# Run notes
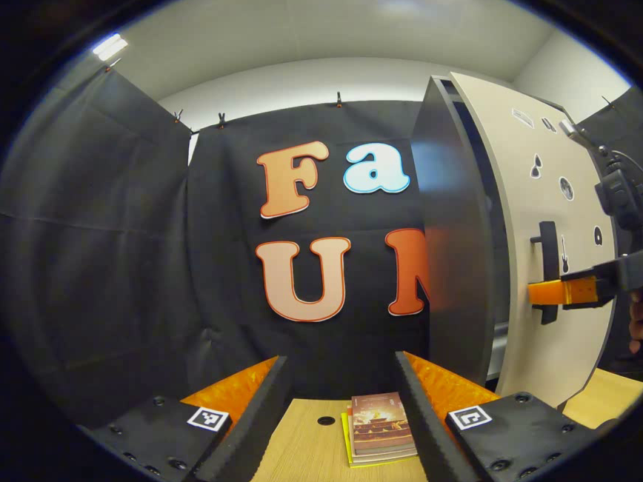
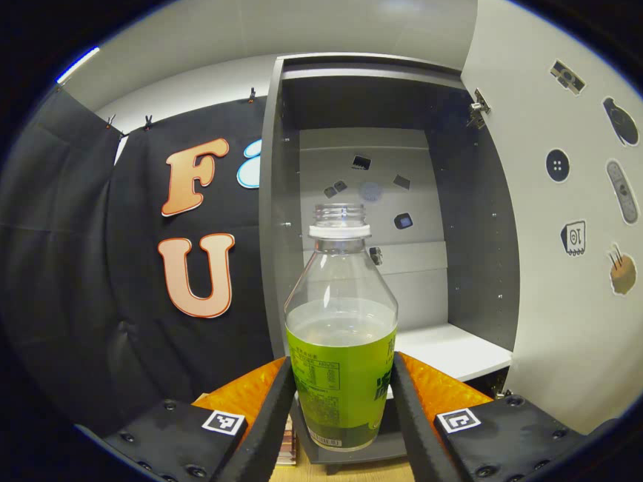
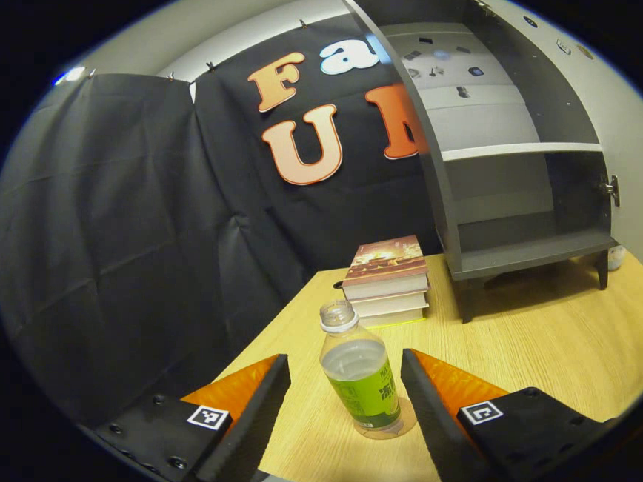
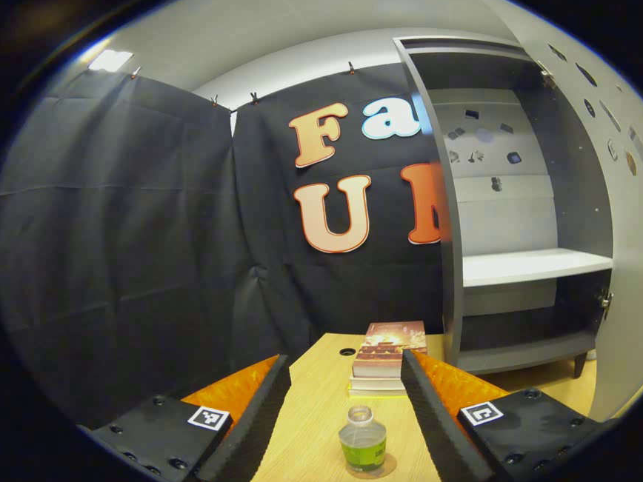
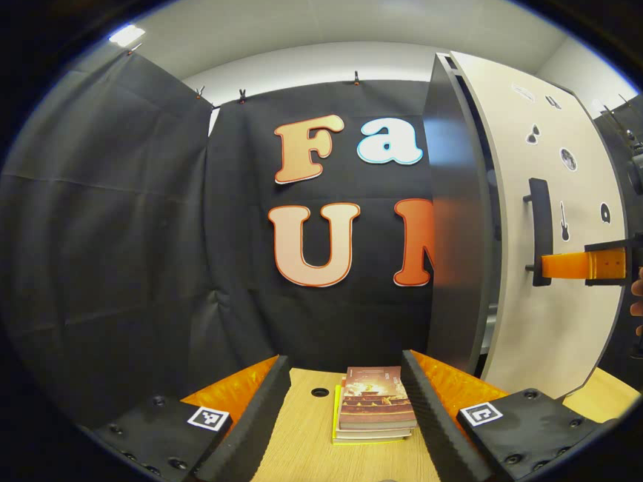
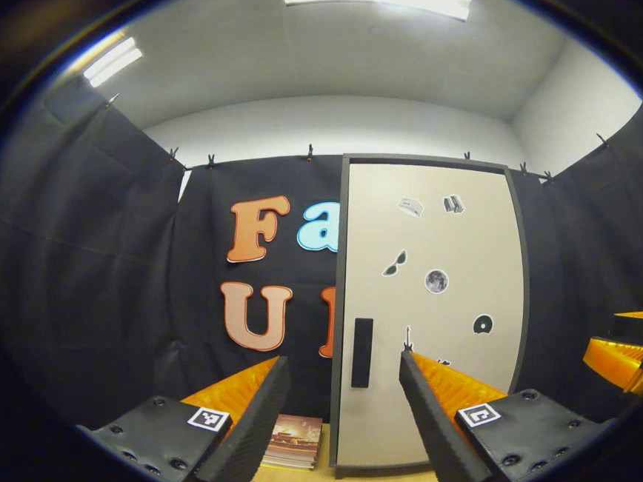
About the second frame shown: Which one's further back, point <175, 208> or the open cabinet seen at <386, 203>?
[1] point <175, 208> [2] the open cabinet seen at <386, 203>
1
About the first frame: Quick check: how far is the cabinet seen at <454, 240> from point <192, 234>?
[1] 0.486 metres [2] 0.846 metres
2
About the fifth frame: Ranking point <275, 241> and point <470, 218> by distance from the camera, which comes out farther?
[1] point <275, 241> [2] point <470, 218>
1
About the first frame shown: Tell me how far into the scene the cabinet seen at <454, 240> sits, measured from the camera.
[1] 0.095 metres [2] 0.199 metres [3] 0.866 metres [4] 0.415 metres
4
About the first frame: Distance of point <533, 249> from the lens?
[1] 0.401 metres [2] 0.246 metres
2
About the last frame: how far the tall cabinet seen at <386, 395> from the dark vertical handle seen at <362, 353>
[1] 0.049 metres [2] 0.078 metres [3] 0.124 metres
3
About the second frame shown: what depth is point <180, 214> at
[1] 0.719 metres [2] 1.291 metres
1
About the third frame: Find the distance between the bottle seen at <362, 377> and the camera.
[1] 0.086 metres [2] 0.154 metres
2
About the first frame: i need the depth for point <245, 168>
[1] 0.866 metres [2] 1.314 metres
1
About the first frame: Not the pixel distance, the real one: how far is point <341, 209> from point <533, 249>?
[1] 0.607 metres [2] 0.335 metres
1
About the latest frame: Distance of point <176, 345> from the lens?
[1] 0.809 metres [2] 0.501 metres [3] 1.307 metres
1
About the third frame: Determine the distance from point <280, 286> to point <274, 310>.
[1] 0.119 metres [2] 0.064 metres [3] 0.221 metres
1
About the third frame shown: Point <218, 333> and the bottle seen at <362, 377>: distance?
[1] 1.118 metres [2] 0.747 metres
2
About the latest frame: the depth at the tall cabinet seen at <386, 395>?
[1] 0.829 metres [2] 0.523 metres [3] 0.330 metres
3
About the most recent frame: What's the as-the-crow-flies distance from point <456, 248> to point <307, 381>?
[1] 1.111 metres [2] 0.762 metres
2
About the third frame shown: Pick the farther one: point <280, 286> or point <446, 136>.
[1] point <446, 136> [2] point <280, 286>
2
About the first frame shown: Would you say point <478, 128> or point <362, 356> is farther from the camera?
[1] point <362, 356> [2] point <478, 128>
1
